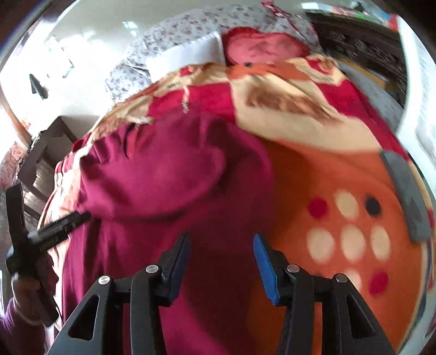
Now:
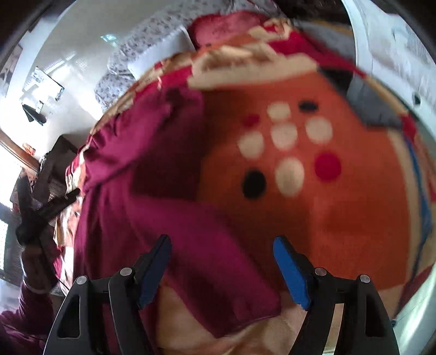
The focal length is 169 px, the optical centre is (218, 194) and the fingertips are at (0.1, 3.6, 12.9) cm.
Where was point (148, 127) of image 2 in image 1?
[182, 172]
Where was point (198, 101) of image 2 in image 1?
[263, 160]
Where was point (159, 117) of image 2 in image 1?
[203, 164]
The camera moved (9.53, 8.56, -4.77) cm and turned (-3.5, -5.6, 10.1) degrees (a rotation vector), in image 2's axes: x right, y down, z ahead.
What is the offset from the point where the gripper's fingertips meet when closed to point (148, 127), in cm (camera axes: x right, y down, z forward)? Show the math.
In image 1: (182, 172)
Lens distortion: too large to triangulate
Depth ≈ 27.5 cm
Right of the camera ≈ -12.9 cm
Down from the camera ≈ -12.2 cm
From the fingertips = (right, down, depth) - fingertips = (-12.9, -12.2, 27.5) - (0.1, 3.6, 12.9) = (-13.0, -15.8, 14.6) cm
Would closing now pinch that exact spot? no
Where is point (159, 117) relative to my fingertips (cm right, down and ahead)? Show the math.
In image 1: (203, 164)
Lens distortion: too large to triangulate
Depth ≈ 26.1 cm
Right of the camera ≈ -10.4 cm
Down from the camera ≈ -13.5 cm
From the fingertips = (right, down, depth) - fingertips = (-10.4, -13.5, 26.1) - (0.1, 3.6, 12.9) = (-10.5, -17.1, 13.2) cm
Would closing now pinch that exact spot? no
